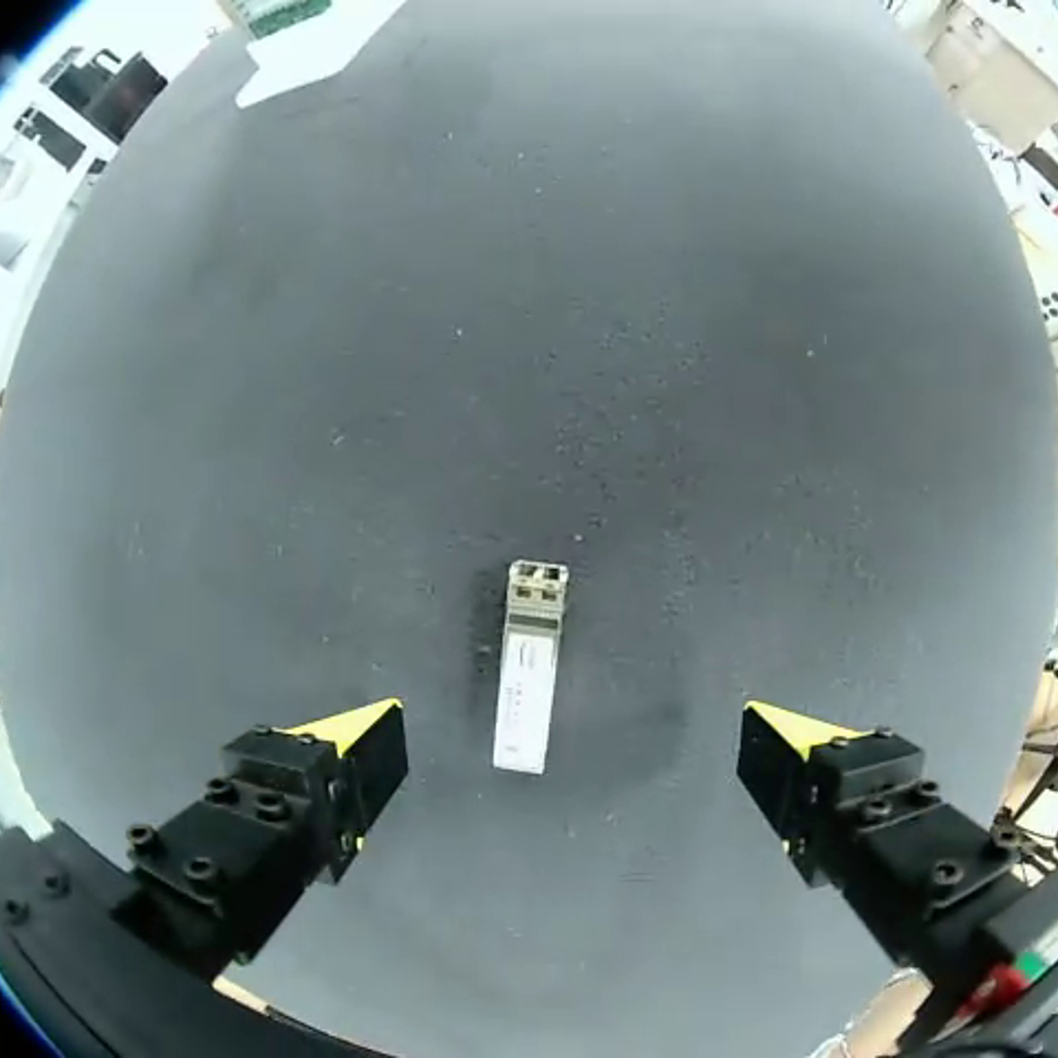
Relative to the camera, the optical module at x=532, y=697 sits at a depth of 11 cm.
